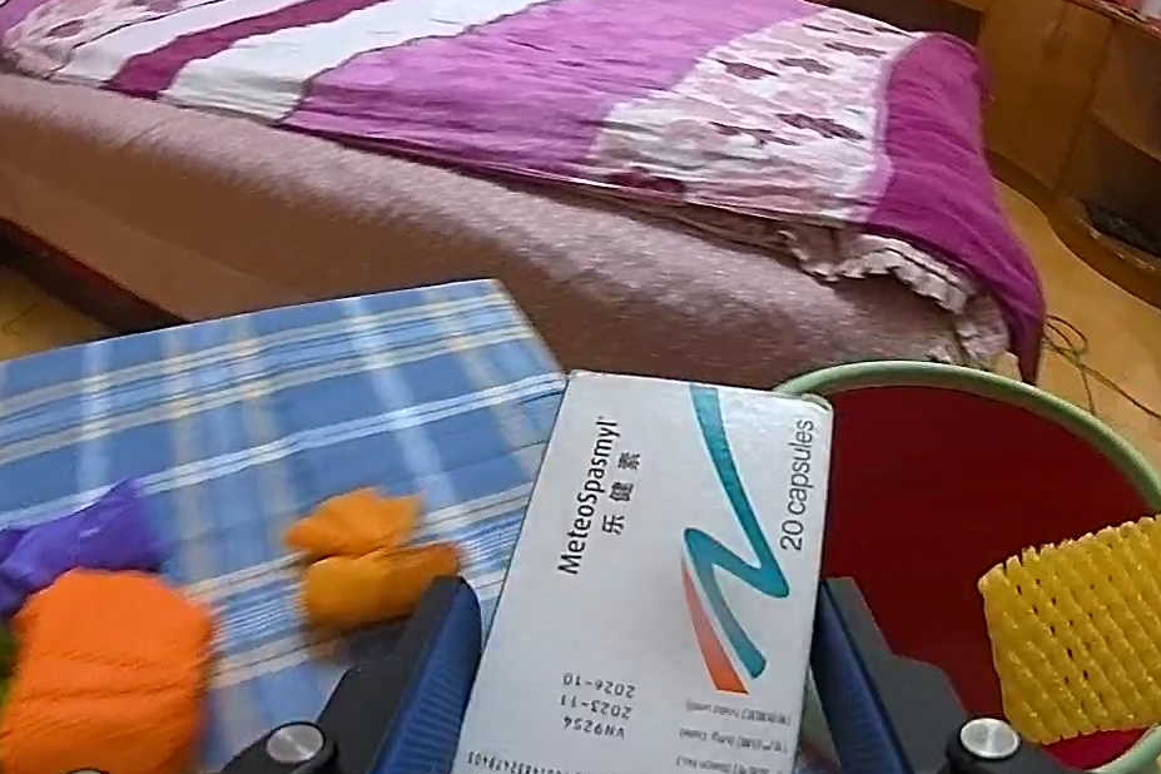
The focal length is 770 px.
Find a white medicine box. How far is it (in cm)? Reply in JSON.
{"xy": [664, 634], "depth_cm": 11.0}
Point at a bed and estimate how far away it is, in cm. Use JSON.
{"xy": [476, 92], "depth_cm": 85.3}
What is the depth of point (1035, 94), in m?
2.41
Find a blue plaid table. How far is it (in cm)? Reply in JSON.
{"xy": [226, 421], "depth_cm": 32.6}
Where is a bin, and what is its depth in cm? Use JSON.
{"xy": [987, 494], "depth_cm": 41.7}
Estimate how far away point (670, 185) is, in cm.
75.7
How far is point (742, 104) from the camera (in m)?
0.99
